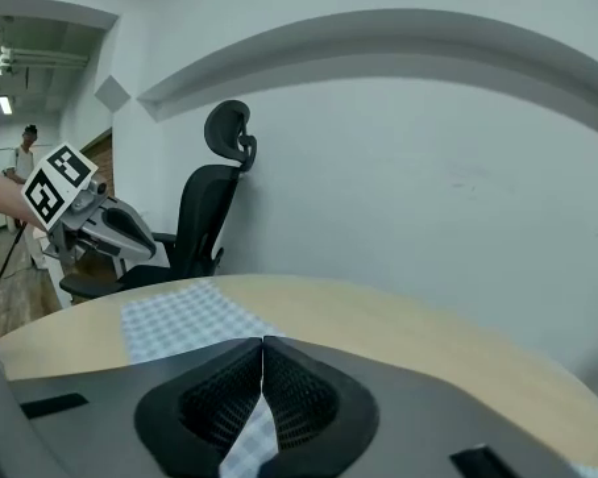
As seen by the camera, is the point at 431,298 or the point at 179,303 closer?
the point at 179,303

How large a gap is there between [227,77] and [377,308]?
106.2 centimetres

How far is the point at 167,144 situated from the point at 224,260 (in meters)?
0.797

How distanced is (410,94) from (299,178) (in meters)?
0.473

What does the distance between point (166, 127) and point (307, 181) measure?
3.201 feet

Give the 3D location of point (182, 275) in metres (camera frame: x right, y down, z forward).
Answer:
(-0.324, 0.105, 0.495)

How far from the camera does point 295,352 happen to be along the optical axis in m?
0.090

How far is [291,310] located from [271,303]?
38 millimetres

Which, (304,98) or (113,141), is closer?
(304,98)

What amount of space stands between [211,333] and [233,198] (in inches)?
28.69

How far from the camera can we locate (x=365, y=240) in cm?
69.9

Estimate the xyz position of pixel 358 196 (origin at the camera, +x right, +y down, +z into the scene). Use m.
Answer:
(0.205, -0.142, 0.675)

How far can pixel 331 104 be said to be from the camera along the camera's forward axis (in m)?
0.629

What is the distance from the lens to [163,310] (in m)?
0.274

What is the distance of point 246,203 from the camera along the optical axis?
2.815 ft

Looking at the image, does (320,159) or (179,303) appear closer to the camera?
(179,303)

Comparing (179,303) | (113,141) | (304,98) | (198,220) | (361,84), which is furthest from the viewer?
(113,141)

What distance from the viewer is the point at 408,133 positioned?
567 mm

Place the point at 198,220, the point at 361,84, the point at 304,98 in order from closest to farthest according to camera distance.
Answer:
the point at 198,220 → the point at 361,84 → the point at 304,98

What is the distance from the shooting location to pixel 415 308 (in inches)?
14.80

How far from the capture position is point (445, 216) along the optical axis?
0.582 metres

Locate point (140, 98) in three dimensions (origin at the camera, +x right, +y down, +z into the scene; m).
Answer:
(-0.936, -0.889, 0.837)

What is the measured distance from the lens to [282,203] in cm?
78.9
